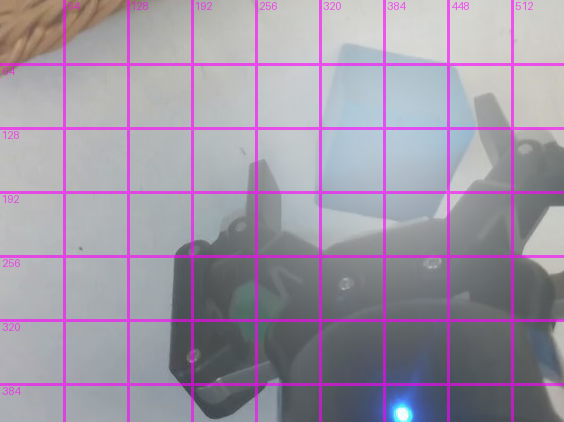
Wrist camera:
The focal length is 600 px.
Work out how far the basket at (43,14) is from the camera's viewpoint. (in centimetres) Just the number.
18.6

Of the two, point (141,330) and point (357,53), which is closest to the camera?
point (357,53)

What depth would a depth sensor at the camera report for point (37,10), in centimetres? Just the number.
18.6

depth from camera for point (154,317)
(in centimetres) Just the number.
36.4

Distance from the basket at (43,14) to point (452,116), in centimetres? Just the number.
14.0

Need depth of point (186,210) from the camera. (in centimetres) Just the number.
30.9

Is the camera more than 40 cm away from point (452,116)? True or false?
false

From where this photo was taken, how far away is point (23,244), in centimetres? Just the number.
33.0

